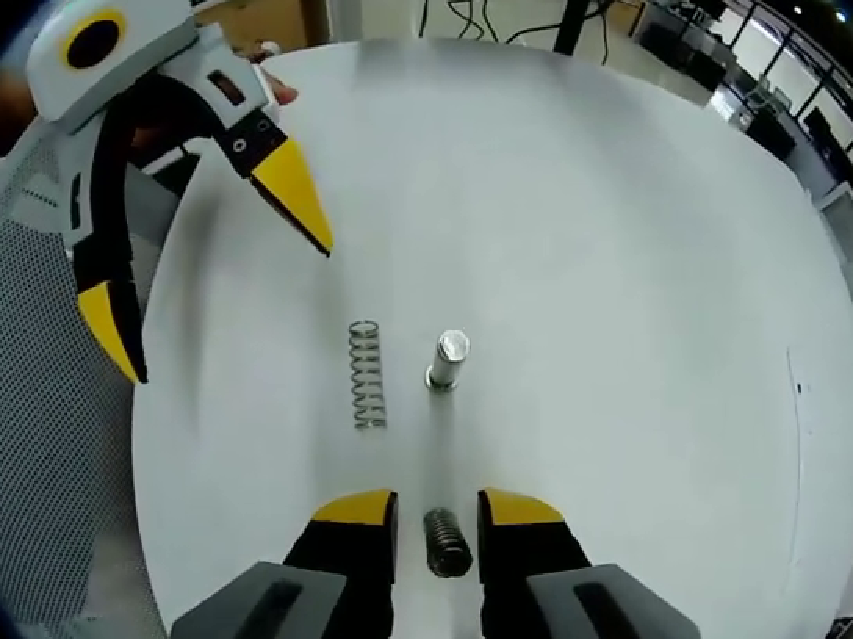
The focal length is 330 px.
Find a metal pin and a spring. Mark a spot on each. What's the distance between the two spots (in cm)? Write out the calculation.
Metal pin: at (453, 345), depth ≈ 11.1 cm
Spring: at (362, 334), depth ≈ 16.9 cm
Gap in the image plane ≈ 4.2 cm
Depth gap = 16.9 - 11.1 = 5.8 cm
Total distance = sqrt(gap in the image plane^2 + depth gap^2) = sqrt(4.2^2 + 5.8^2) = 7.2 cm
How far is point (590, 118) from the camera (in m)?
0.248
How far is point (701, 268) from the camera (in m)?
0.199
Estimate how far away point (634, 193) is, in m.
0.216
